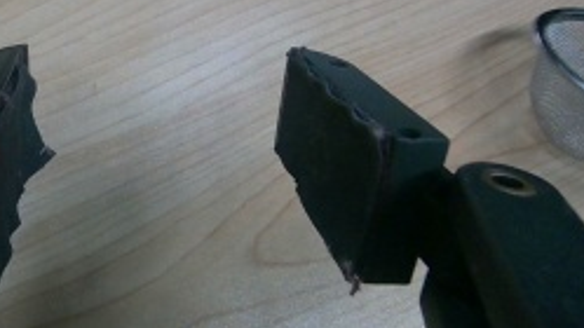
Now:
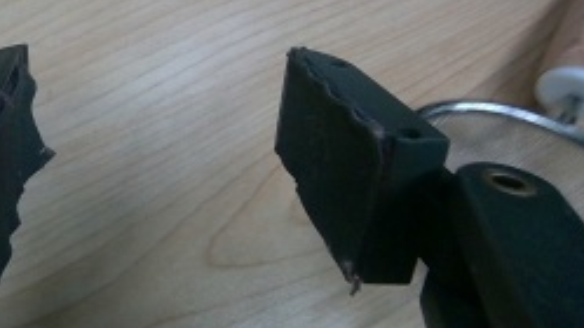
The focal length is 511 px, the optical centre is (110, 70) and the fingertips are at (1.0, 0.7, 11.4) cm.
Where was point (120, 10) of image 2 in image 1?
[162, 7]
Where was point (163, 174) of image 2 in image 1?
[207, 170]
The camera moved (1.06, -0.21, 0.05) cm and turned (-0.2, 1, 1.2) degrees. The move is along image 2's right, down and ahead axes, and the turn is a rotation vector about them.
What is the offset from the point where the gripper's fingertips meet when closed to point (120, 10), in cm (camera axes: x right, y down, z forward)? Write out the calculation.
Match in image 1: (162, 7)
Lens distortion: small
Without the rotation = (162, 7) rotated by (0.2, -1, -1.2) degrees = (152, 4)
Shift in x = 152 - 120 = 32 px
Pixels from centre = 152 - 110 = 42 px
Depth = (focal length · move right - pixels from centre · move ahead) / shift = (511 · 1.06 - 42 · 0.05) / 32 = (541.66 - 2.1) / 32 = 539.56 / 32 = 16.9 cm
Right of the camera = (x - centre x) · depth / focal length = (120 - 110) · 16.9 / 511 = 0.3 cm
Down from the camera = (y - centre y) · depth / focal length = (10 - 70) · 16.9 / 511 = -2.0 cm
From the fingertips = (right, down, depth) - fingertips = (0.3, -2.0, 16.9) - (1.0, 0.7, 11.4) = (-0.7, -2.7, 5.5) cm
Between the fingers? no
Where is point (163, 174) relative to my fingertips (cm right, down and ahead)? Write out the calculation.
Match in image 1: (207, 170)
Lens distortion: small
Without the rotation = (207, 170) rotated by (0.2, -1, -1.2) degrees = (200, 166)
Shift in x = 200 - 163 = 37 px
Pixels from centre = 200 - 110 = 90 px
Depth = (focal length · move right - pixels from centre · move ahead) / shift = (511 · 1.06 - 90 · 0.05) / 37 = (541.66 - 4.5) / 37 = 537.16 / 37 = 14.5 cm
Right of the camera = (x - centre x) · depth / focal length = (163 - 110) · 14.5 / 511 = 1.5 cm
Down from the camera = (y - centre y) · depth / focal length = (174 - 70) · 14.5 / 511 = 3.0 cm
From the fingertips = (right, down, depth) - fingertips = (1.5, 3.0, 14.5) - (1.0, 0.7, 11.4) = (0.5, 2.3, 3.1) cm
Between the fingers? no
